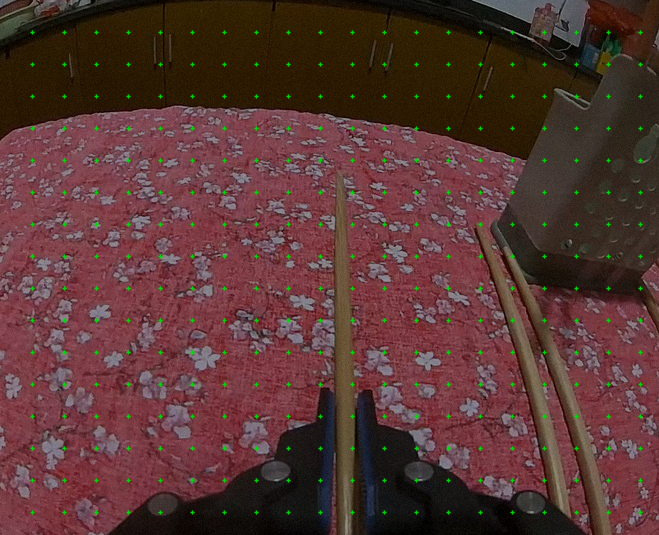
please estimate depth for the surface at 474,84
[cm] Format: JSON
{"value_cm": 117.6}

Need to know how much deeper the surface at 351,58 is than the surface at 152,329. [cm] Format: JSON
{"value_cm": 98.4}

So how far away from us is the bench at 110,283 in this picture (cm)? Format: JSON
{"value_cm": 15.2}

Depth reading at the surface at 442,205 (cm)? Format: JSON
{"value_cm": 23.6}

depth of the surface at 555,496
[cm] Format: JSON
{"value_cm": 9.9}

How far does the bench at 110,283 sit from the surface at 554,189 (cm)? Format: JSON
{"value_cm": 23.1}

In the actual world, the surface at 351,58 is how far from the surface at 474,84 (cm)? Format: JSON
{"value_cm": 46.7}

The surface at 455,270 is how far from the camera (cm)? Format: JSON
{"value_cm": 19.2}

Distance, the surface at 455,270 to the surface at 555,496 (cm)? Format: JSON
{"value_cm": 12.7}

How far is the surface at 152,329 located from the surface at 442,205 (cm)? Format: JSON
{"value_cm": 19.1}

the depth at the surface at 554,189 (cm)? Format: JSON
{"value_cm": 16.6}

